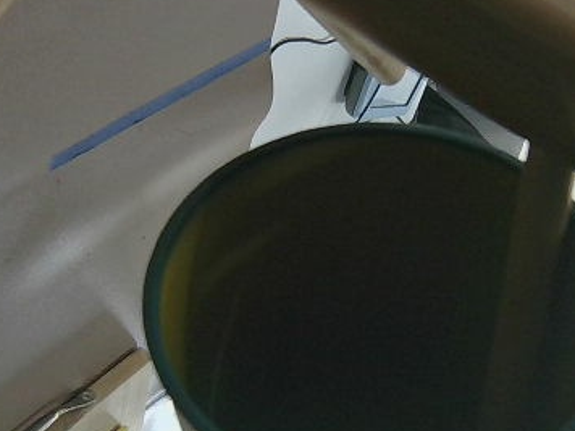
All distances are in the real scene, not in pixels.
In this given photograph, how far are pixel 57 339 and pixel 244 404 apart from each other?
0.387 metres

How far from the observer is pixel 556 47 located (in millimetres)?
131

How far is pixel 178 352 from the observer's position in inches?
5.17

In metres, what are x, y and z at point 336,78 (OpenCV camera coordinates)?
(0.062, -0.171, 0.946)

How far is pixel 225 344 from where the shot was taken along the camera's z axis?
0.512 ft

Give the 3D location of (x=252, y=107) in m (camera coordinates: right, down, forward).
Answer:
(-0.026, -0.080, 0.564)

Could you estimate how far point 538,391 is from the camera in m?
0.134

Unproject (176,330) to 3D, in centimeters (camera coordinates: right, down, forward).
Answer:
(-1.9, 2.0, 13.1)

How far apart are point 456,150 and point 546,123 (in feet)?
0.055

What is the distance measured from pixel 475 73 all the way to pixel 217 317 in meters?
0.069

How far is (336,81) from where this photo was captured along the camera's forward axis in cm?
95.2

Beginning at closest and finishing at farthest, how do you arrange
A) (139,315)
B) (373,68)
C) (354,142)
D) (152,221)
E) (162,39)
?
(354,142), (373,68), (162,39), (152,221), (139,315)

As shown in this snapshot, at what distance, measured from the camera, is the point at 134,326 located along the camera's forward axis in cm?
61.9

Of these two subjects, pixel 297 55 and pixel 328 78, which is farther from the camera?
pixel 328 78

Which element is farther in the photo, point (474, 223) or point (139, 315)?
point (139, 315)

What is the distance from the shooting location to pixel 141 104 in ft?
1.457

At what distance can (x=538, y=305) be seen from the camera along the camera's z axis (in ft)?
0.428

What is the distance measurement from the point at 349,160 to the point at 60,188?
1.036 feet

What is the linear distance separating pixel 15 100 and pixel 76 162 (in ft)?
0.231

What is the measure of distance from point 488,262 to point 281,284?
0.043 meters

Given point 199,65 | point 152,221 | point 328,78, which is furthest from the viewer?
point 328,78

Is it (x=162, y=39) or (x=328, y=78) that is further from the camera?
(x=328, y=78)

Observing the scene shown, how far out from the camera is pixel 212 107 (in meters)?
0.516
